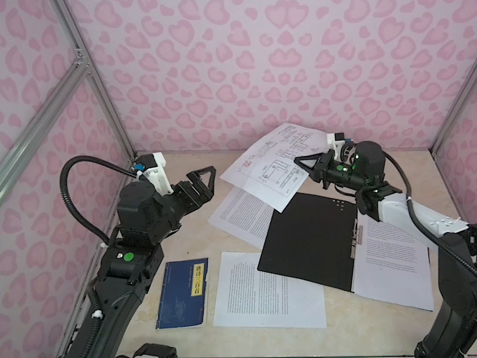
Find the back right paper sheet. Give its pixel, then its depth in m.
(421, 299), 0.868 m
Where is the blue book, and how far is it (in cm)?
(181, 300), 86.3 cm
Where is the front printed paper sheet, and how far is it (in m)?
(247, 296), 0.878 m
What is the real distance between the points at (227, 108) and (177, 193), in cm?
56.6
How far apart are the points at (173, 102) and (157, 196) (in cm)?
64.3
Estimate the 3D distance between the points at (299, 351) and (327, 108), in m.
0.77
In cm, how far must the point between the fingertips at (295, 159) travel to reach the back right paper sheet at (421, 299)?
51.4
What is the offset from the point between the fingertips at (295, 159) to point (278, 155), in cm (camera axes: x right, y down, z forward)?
-4.3, -1.2, 2.8
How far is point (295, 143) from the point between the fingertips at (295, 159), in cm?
7.6
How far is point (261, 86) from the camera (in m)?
1.06
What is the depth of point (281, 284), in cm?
90.3
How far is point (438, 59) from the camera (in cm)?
98.6
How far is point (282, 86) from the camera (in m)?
1.06
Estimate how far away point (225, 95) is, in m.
1.08
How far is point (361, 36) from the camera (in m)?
0.94
